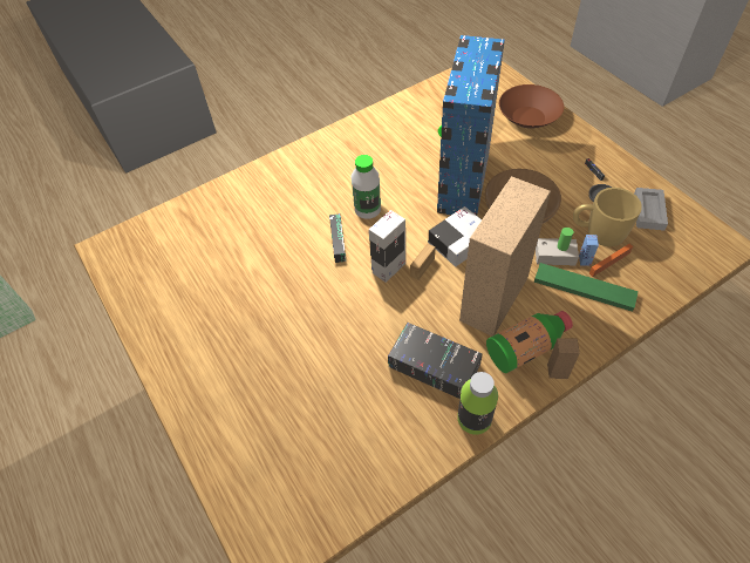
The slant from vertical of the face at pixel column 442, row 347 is 90 degrees.
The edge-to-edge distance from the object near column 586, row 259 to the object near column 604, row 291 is 3 cm.
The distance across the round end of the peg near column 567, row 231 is 2 cm.
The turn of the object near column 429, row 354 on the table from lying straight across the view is 28 degrees.
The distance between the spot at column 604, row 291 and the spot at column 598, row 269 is 4 cm.
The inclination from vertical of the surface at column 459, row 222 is 90 degrees.
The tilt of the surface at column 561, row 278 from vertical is 89 degrees.
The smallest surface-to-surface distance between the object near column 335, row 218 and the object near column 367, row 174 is 3 cm.
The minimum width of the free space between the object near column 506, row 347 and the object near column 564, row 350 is 1 cm.
